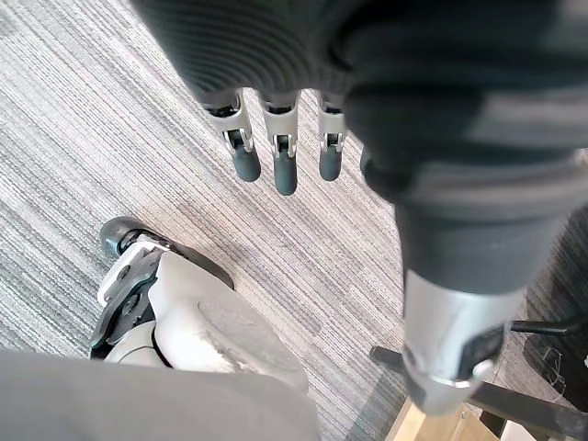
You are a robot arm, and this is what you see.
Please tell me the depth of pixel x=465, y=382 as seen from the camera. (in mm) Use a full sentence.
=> The estimated depth of pixel x=465, y=382 from the camera is 70 millimetres.
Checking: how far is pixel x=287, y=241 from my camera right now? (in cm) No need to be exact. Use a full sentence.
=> Along the camera's viewing axis, pixel x=287, y=241 is 49 centimetres out.
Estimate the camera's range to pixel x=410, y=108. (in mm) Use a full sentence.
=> Pixel x=410, y=108 sits 48 millimetres from the camera.
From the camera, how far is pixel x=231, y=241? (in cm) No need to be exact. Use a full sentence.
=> From where the picture was taken, pixel x=231, y=241 is about 46 centimetres away.
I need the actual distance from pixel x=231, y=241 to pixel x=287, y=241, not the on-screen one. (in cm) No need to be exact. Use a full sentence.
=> The distance separating pixel x=231, y=241 and pixel x=287, y=241 is roughly 10 centimetres.
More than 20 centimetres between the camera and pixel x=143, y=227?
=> yes
